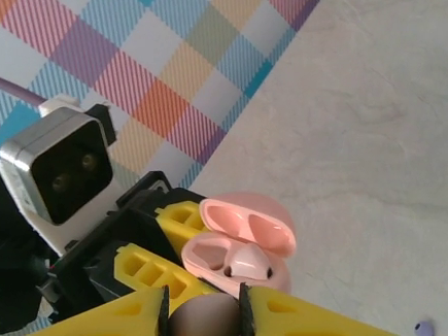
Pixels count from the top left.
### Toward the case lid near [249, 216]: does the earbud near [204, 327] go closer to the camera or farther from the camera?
farther

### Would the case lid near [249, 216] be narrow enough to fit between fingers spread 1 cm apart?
no

